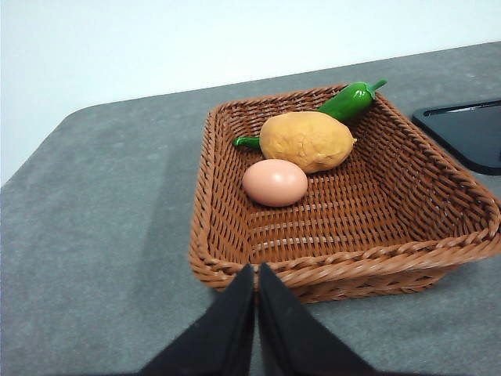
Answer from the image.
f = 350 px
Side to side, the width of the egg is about 5.8 cm.
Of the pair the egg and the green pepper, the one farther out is the green pepper.
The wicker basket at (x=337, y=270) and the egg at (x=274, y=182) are 12.6 cm apart.
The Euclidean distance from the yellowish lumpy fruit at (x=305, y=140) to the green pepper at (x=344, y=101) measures 8.5 cm.
